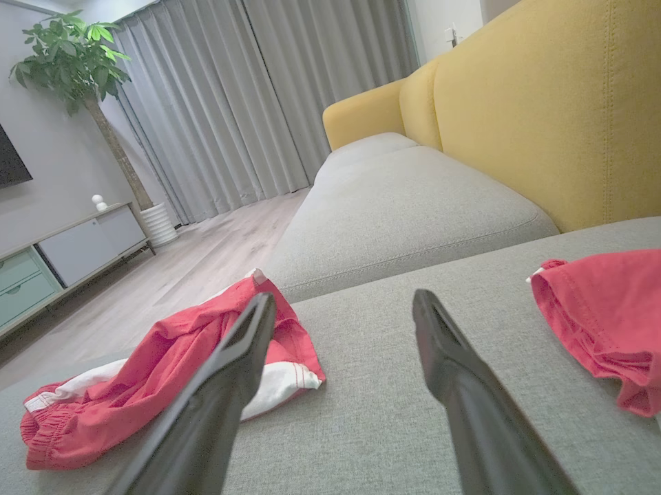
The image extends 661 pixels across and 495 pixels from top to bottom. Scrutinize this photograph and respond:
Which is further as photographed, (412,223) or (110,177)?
(110,177)

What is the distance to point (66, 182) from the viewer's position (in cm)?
269.1

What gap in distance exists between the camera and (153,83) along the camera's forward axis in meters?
3.491

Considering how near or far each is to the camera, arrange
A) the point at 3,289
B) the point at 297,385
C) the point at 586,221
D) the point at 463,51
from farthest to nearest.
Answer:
the point at 3,289
the point at 463,51
the point at 586,221
the point at 297,385

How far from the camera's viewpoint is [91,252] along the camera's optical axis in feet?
7.681

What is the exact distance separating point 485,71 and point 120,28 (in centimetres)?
385.1

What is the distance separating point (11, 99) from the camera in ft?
7.995

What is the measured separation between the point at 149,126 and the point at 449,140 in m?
3.397

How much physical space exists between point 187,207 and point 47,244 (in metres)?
1.924

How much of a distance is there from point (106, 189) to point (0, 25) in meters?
1.318

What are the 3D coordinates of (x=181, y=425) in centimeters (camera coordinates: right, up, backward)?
(-2.8, -3.4, -6.2)

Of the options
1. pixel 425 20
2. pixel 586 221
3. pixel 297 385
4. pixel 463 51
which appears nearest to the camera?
pixel 297 385

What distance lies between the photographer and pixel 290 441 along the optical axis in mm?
219

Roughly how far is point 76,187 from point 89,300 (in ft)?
3.395

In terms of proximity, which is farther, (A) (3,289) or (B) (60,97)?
(B) (60,97)

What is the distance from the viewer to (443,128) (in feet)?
4.496

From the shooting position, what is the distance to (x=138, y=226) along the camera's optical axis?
9.361ft

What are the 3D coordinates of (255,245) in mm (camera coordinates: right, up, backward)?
(-478, 12, -2203)

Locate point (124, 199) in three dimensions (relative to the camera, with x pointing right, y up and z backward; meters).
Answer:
(-1.900, 0.445, -3.212)

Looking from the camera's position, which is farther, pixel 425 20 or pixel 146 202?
pixel 146 202

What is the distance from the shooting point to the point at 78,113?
299.5 cm

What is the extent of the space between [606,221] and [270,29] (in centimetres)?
350.4

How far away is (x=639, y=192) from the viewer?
0.451 m
